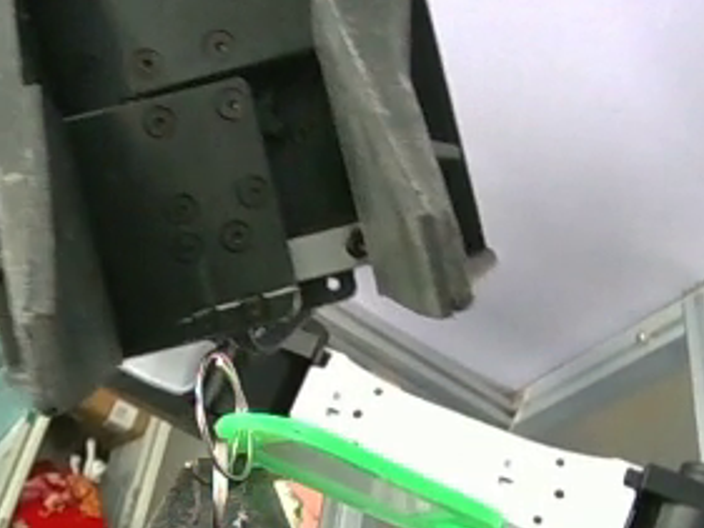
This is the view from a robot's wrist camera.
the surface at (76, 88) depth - 18.9 centimetres.
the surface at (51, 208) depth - 14.3 centimetres.
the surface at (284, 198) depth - 19.8 centimetres.
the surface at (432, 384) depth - 90.2 centimetres.
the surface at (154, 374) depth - 51.7 centimetres.
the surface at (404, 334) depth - 89.5 centimetres.
